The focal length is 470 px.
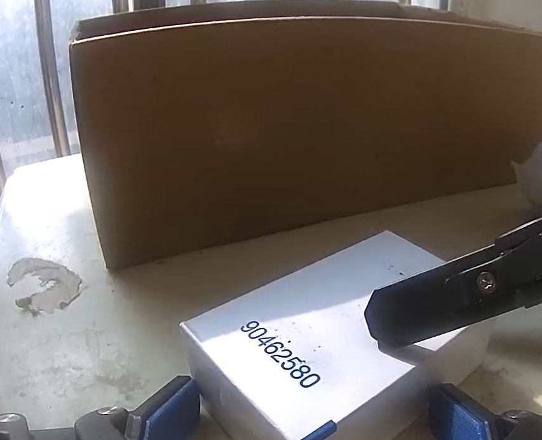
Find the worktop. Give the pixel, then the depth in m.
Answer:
(63,342), 0.178 m

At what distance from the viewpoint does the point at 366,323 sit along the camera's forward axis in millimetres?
130

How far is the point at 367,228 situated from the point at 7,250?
0.691 feet

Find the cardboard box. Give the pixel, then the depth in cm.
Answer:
(333, 128), 23.3 cm

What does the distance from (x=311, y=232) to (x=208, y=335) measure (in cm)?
13.2

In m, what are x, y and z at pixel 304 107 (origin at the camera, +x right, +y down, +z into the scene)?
(0.016, -0.054, 0.222)

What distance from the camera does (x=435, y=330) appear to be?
107 mm

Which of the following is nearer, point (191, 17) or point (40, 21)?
point (191, 17)

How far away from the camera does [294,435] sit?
98 millimetres

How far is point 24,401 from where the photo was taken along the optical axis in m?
0.150

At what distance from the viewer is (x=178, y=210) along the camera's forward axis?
0.221 m

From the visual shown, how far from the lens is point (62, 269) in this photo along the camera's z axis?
227mm

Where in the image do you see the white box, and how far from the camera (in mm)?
(324,342), 124 mm

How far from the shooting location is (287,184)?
0.782 feet

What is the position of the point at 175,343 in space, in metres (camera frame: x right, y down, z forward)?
(-0.038, 0.048, 0.179)

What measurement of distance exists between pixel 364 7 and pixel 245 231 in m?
0.373

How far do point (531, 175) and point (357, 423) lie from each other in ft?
0.706

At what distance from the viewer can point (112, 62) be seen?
17.6 cm

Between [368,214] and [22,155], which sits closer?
[368,214]

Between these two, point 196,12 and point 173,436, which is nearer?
point 173,436
